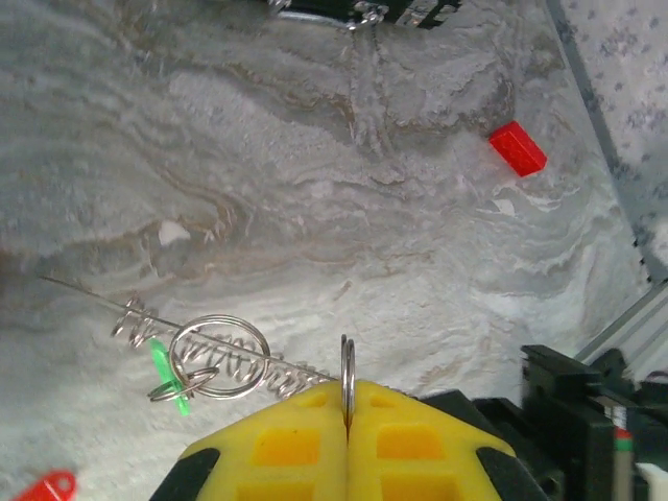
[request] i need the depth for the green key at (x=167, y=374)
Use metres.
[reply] 0.290 m
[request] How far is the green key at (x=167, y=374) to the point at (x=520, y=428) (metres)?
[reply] 0.234 m
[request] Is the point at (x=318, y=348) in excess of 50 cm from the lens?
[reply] No
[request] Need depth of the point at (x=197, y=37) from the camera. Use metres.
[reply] 0.338 m
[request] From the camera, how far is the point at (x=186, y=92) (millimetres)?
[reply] 327 mm
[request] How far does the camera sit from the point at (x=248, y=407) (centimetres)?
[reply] 31.2 cm
